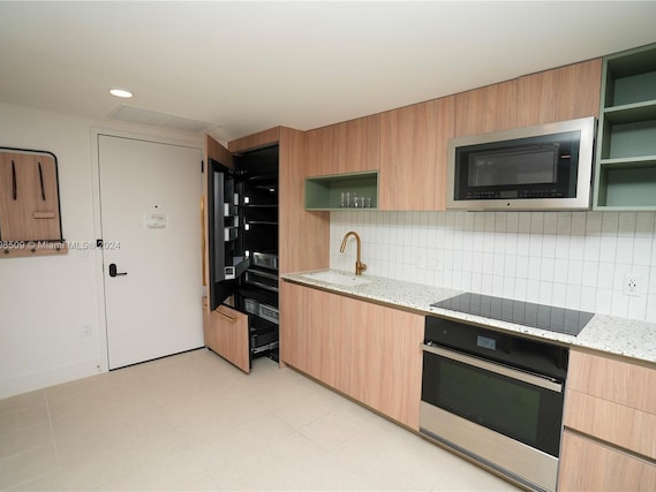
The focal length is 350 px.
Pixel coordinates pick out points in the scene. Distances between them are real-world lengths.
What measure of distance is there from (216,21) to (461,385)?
2.16 metres

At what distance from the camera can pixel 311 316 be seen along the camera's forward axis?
2.93 metres

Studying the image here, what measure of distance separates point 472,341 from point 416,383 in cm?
51

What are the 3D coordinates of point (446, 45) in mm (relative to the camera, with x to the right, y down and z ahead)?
(549, -923, 1611)

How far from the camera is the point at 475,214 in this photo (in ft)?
8.04

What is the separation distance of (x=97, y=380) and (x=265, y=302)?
1530 mm

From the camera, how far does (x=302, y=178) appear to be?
324 cm

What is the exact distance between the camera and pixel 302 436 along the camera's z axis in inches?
90.9

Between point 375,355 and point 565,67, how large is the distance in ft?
6.62

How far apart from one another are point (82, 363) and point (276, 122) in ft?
8.70

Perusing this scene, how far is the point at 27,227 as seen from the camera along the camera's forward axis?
2782 millimetres

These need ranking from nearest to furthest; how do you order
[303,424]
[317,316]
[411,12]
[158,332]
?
[411,12] < [303,424] < [317,316] < [158,332]

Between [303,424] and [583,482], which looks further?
[303,424]

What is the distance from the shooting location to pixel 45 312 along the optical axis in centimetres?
295

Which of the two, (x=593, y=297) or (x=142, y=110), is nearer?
(x=593, y=297)

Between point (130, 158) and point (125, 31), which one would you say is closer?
point (125, 31)

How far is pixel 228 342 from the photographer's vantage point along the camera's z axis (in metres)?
3.32

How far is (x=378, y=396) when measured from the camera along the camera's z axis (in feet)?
8.07

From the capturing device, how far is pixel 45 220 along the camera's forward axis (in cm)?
286

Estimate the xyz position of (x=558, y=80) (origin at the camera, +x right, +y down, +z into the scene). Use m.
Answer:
(1.20, -0.86, 1.79)

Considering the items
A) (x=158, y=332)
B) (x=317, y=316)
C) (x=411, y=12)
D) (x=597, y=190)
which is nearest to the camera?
(x=411, y=12)

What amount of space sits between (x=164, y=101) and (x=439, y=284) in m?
2.40

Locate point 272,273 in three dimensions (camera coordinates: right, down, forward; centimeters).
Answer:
(-52, 26, 339)
